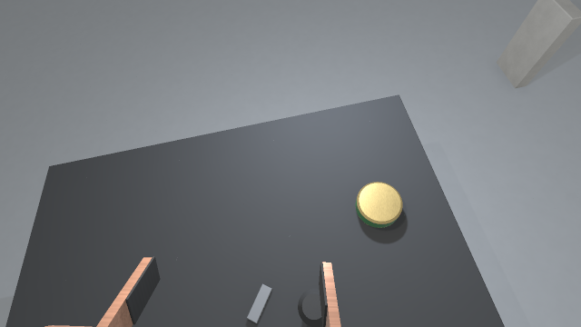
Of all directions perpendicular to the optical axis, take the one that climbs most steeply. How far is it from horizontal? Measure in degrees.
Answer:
28
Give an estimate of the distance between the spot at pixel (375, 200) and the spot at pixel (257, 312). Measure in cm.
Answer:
29.5
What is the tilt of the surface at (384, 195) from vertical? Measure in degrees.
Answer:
90
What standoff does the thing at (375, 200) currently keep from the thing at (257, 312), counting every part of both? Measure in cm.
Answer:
21.2
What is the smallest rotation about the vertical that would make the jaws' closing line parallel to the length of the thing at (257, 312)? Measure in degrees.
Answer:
67
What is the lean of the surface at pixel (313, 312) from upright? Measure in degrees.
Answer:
90
